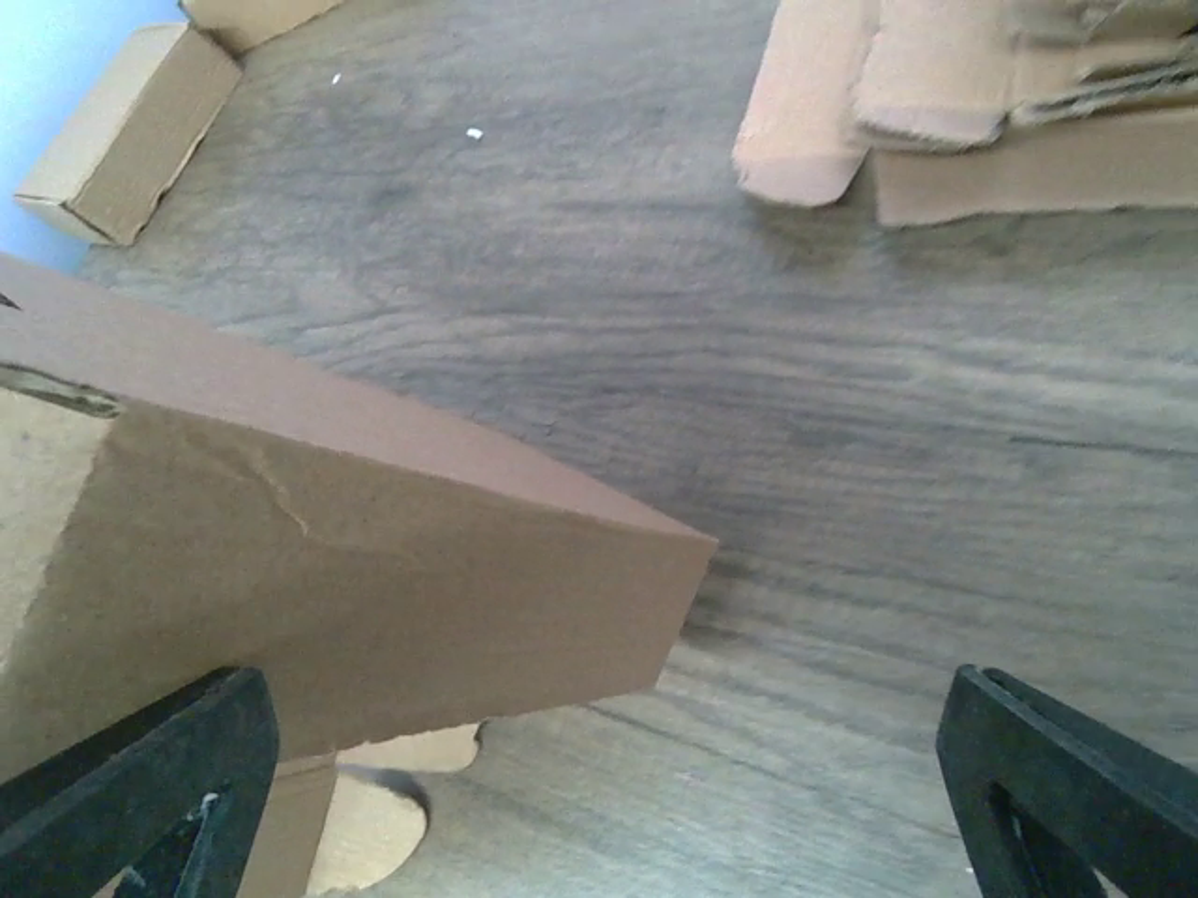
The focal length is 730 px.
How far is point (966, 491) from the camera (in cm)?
23.8
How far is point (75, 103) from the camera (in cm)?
64.2
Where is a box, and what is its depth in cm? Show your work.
Pixel: (118, 154)
Edge pixels: (65, 231), (198, 34)
Span in pixels = √((198 − 65)² + (231 − 34)²) = 238 px
Real span ≈ 19.0 cm
Depth = focal length × real span / span in pixels = 730 × 19.0 / 238 = 58.3 cm
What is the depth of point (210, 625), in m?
0.088
